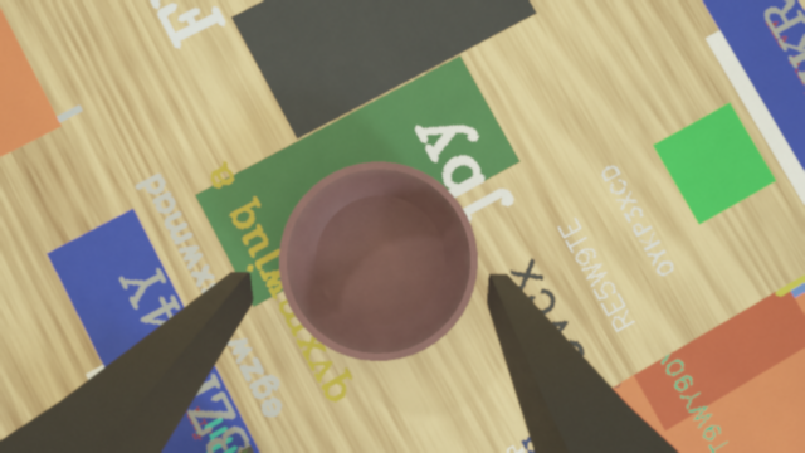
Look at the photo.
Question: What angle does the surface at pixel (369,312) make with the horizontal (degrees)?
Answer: 0

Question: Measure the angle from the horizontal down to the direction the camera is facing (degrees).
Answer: 86

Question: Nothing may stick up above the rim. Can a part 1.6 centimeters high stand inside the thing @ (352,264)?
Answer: Yes.

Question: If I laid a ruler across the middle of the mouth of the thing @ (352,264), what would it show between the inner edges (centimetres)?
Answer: 8.7

